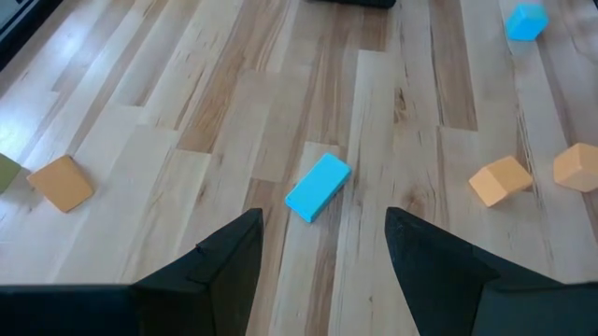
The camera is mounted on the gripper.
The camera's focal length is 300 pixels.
To center the teal cube at (x=528, y=20) on the tool axis, the gripper moves 10.2 inches right and 4.0 inches up.
In the gripper's forward direction, the gap from the tips to the teal cube at (x=528, y=20) measures 11.9 inches.
